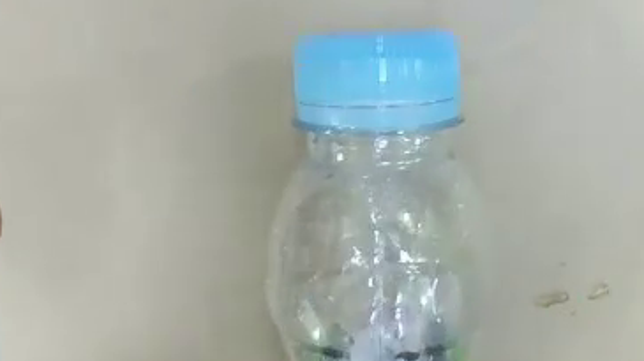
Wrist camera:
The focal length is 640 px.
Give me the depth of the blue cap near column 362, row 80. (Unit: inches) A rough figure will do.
That's 4 in.

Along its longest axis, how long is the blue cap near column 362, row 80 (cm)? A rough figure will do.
Around 3 cm, longest side.

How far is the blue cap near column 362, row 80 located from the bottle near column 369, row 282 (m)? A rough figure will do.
approx 0.03 m

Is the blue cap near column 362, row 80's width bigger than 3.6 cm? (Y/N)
N

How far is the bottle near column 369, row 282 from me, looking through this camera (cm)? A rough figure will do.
It's 11 cm away.

